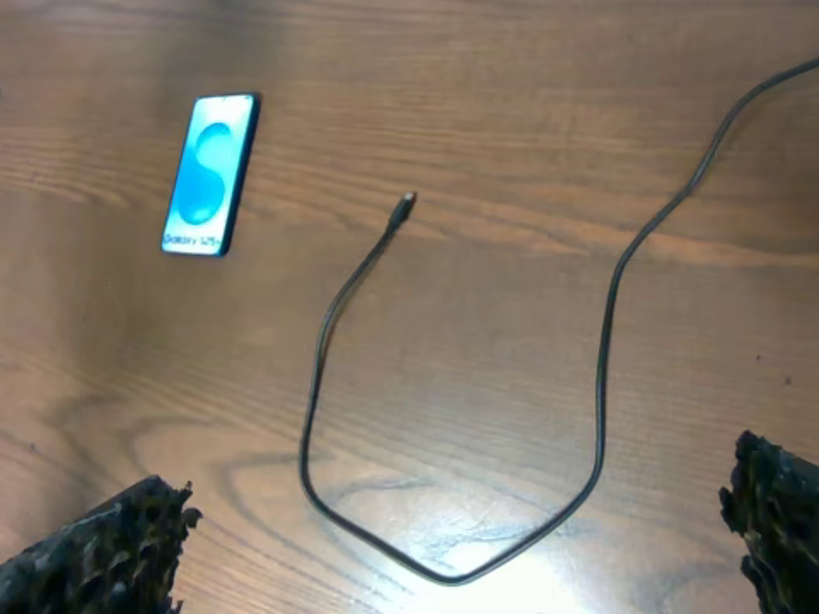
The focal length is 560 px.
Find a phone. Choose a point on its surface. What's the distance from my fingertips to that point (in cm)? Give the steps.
Where the fingertips would meet: pixel (432, 508), depth: about 9.5 cm
Phone: pixel (217, 147), depth: about 51.0 cm
Forward = object depth - fingertip depth = 51.0 - 9.5 = 41.5 cm
Right of the fingertips: about -19.9 cm
Down from the fingertips: about -18.0 cm
Straight-line distance = sqrt(forward^2 + right^2 + down^2) = sqrt(41.5^2 + (-19.9)^2 + (-18.0)^2) = 49.4 cm
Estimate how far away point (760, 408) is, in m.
0.334
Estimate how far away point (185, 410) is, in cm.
47.8
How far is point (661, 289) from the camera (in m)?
0.367
